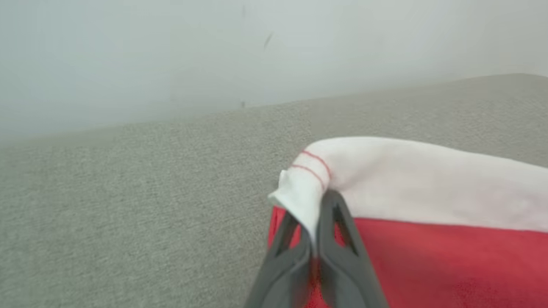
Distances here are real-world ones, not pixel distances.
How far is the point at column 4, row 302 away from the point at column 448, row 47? 22.4 inches
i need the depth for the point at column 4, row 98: 13.6 inches
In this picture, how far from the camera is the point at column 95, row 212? 8.2 inches
